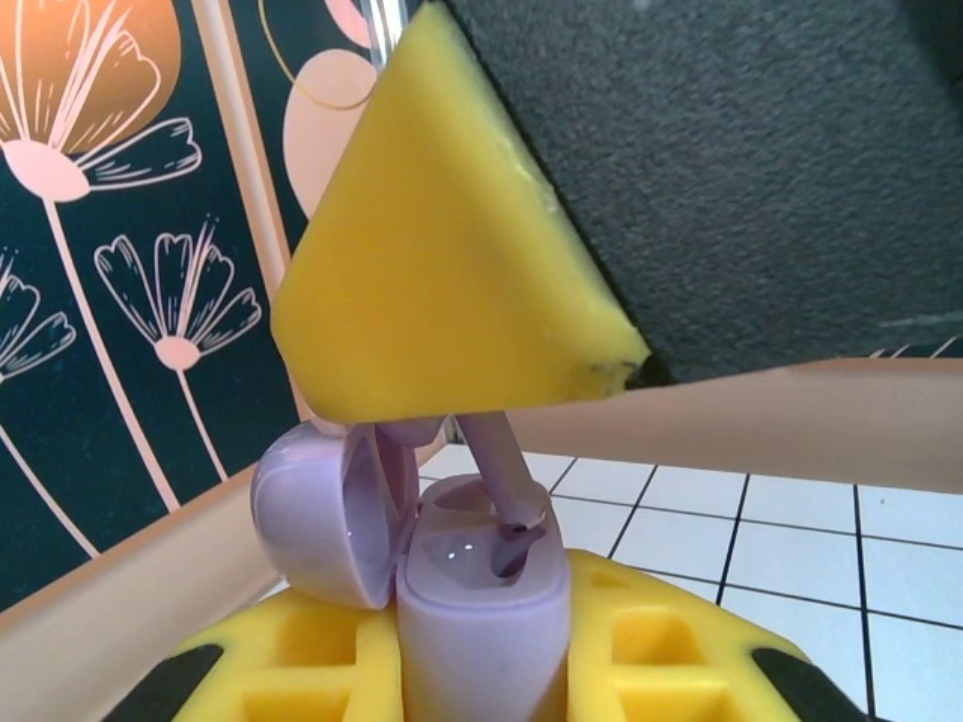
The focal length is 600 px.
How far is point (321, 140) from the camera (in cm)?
68.5
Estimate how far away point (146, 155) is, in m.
0.51
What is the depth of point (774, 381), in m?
0.68
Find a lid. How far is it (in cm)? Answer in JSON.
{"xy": [333, 500], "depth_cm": 6.3}
